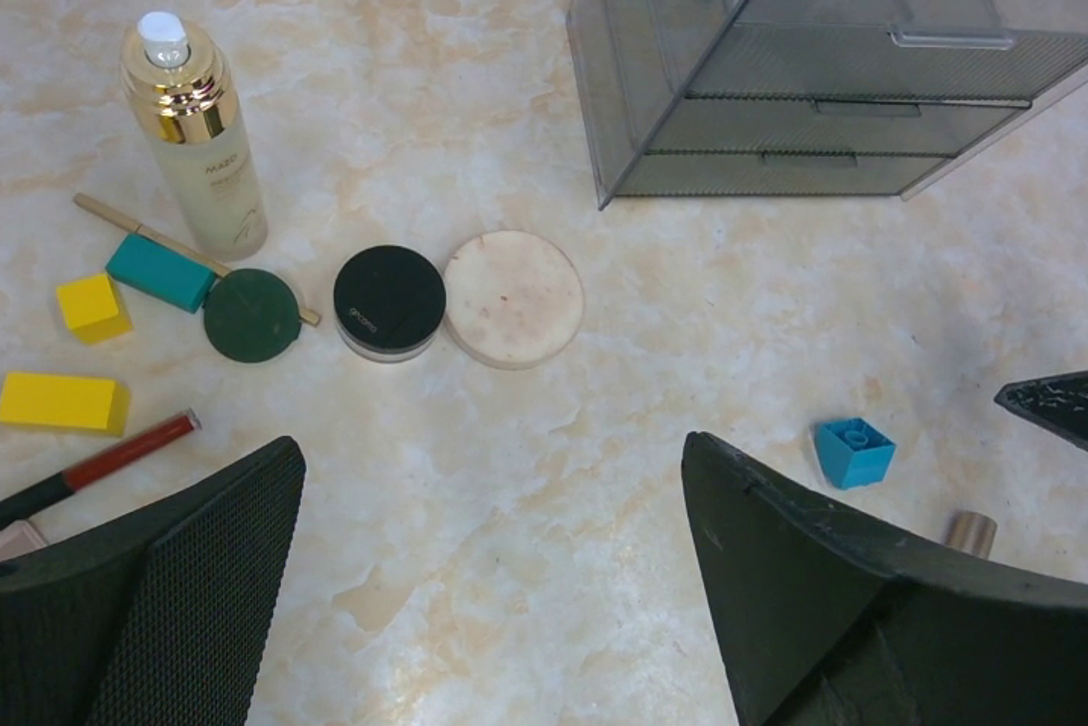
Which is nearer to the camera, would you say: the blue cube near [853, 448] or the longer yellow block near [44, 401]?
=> The longer yellow block is nearer the lens.
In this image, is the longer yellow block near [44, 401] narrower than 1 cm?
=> No
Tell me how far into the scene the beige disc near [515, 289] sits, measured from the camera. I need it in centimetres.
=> That's 39.5 cm.
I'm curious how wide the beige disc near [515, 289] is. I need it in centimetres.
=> About 8.3 cm.
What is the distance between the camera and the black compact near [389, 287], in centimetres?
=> Roughly 36.4 cm.
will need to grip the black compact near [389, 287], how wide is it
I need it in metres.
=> Looks like 0.060 m.
